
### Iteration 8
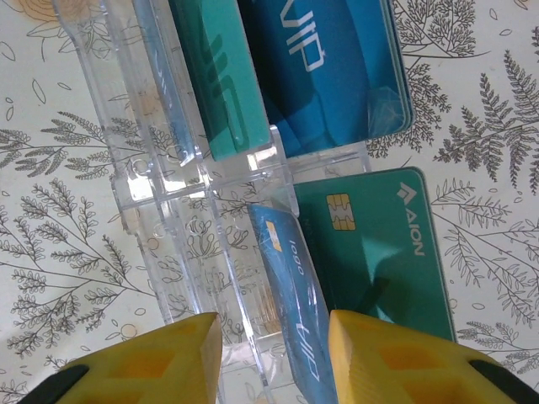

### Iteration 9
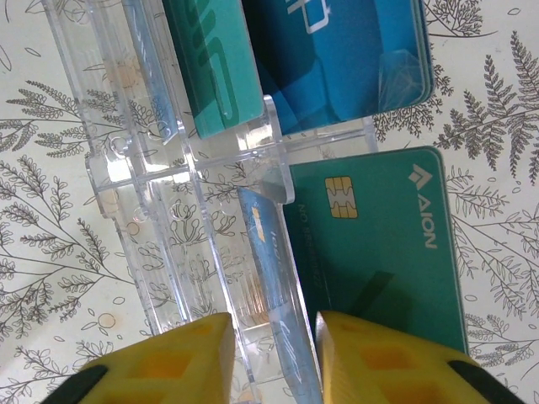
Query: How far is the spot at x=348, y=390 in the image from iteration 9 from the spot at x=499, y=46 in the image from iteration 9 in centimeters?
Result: 19.5 cm
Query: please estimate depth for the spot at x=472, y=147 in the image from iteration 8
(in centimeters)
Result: 18.8 cm
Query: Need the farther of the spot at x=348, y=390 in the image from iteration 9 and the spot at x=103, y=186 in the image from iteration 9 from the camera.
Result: the spot at x=103, y=186 in the image from iteration 9
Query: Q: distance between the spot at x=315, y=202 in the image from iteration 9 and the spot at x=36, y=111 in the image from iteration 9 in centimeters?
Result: 15.1 cm
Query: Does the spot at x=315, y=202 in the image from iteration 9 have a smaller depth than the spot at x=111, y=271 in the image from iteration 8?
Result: yes
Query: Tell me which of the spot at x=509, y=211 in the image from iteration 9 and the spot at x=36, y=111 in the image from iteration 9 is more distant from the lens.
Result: the spot at x=509, y=211 in the image from iteration 9
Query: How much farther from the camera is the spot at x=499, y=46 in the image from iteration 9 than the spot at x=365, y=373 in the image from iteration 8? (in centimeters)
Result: 11.2 cm
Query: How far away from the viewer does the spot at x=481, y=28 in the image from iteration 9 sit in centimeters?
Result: 17.1 cm
